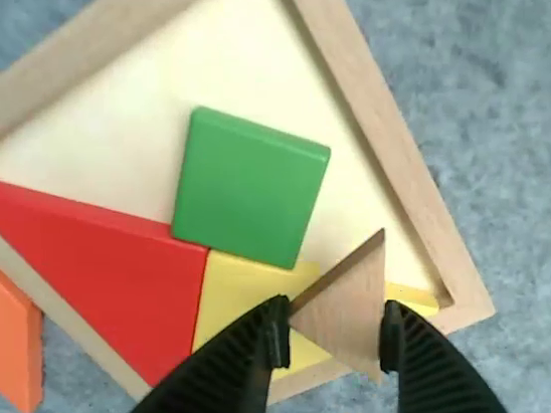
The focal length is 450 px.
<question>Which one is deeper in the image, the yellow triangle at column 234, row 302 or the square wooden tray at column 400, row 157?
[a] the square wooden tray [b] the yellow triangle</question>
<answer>[b] the yellow triangle</answer>
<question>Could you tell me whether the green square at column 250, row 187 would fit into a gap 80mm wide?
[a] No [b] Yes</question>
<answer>[b] Yes</answer>
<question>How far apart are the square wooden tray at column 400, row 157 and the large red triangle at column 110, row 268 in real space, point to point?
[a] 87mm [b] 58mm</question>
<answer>[a] 87mm</answer>
